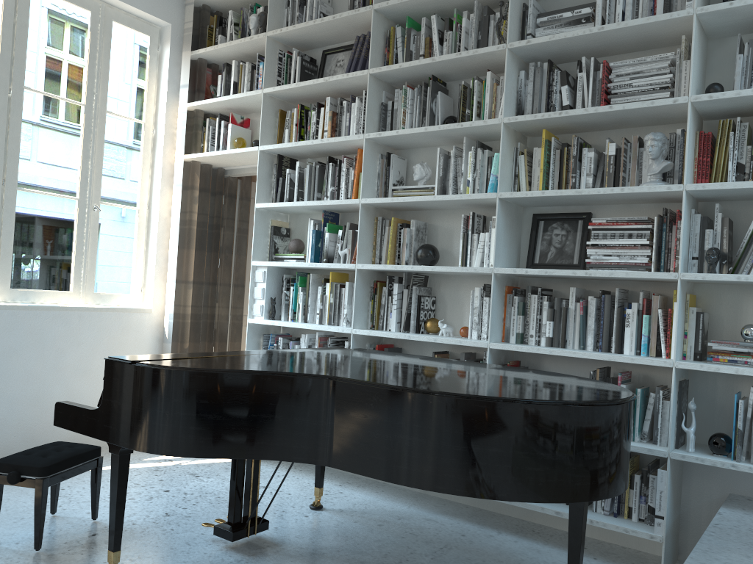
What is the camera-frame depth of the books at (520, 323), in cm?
329.1
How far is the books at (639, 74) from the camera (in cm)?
301.7
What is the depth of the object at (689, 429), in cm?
271.1
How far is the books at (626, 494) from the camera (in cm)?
297.4
